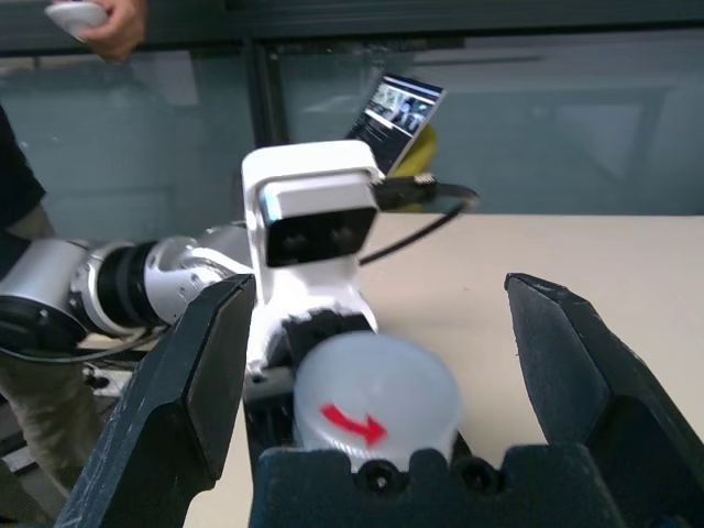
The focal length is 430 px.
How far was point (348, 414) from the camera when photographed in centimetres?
12.8

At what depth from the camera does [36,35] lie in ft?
3.446

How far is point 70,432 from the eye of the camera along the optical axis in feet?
2.651

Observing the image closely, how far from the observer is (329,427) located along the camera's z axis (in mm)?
126

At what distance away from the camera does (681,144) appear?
1.188 m

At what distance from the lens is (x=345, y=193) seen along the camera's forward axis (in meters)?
0.162

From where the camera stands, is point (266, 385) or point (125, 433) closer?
point (125, 433)

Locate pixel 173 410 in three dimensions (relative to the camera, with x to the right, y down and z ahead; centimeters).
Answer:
(-3.0, 2.6, 7.5)

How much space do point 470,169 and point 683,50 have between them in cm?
58.0

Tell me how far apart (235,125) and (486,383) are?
1162 mm

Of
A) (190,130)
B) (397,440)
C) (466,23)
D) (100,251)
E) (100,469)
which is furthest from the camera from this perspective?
(190,130)

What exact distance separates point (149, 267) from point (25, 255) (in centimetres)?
11.0

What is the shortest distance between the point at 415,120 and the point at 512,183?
656mm

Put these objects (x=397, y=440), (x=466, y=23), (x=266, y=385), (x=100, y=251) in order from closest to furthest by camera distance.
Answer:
1. (x=397, y=440)
2. (x=266, y=385)
3. (x=100, y=251)
4. (x=466, y=23)

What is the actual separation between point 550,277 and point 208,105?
111.6cm

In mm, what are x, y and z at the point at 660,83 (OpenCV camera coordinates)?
(825, -469, 1114)

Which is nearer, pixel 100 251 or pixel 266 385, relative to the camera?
pixel 266 385

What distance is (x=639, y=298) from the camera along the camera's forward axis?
1.501 ft

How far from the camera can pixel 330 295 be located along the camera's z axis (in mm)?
210

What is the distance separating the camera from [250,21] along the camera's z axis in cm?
102.9

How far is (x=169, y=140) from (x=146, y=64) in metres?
0.217

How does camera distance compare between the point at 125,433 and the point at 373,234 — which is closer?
the point at 125,433

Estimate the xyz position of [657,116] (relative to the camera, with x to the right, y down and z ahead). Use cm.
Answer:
(84.6, -39.8, 115.5)
